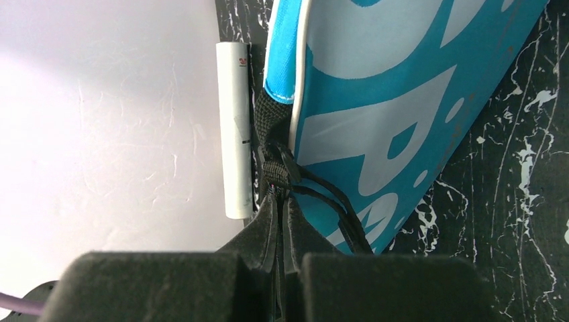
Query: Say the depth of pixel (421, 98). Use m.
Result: 0.177
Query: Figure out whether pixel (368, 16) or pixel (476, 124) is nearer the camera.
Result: pixel (368, 16)
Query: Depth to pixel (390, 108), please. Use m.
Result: 0.163
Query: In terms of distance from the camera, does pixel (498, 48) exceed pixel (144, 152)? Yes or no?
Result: No
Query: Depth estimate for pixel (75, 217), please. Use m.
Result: 0.639
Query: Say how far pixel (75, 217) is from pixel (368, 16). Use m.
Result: 0.744
